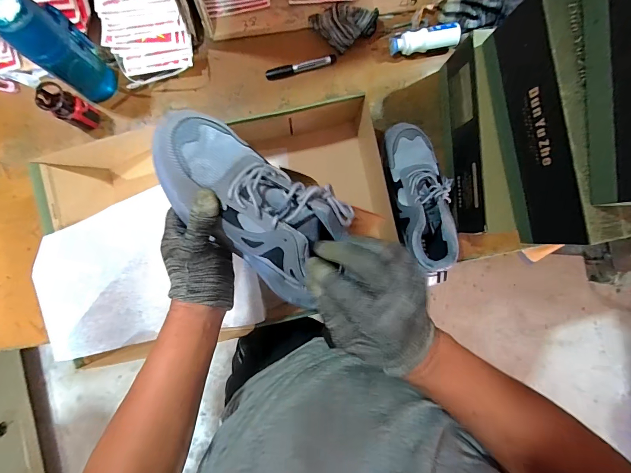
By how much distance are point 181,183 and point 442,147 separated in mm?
525

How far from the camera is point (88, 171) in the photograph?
1.911 ft

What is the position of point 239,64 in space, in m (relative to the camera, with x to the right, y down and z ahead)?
(-0.144, -0.328, 0.642)

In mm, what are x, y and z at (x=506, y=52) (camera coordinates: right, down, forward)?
(278, -268, 491)

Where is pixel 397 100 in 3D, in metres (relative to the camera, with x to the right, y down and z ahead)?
(0.166, -0.276, 0.684)

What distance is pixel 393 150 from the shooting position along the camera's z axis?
59.8 cm

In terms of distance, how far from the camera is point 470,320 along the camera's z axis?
151.0 centimetres

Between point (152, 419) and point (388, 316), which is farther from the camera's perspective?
point (152, 419)

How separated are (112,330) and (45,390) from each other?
48.16 inches

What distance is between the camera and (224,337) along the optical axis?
0.514 metres

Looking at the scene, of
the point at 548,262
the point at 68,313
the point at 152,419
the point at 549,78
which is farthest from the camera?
the point at 548,262

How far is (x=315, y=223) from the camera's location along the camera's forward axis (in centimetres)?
37.3

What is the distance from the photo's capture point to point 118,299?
0.547 meters

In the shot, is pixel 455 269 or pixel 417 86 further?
pixel 455 269

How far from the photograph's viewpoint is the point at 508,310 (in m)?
1.493

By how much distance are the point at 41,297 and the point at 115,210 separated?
0.166 meters

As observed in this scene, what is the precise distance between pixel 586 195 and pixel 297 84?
1.627ft

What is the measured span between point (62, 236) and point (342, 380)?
47.8 centimetres

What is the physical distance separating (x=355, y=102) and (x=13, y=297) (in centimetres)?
70.9

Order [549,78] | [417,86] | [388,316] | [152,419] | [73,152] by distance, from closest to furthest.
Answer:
[388,316] < [152,419] < [549,78] < [73,152] < [417,86]

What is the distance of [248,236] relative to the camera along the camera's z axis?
1.222 ft

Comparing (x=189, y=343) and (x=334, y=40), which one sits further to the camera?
(x=334, y=40)

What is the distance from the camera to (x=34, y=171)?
51.7 centimetres
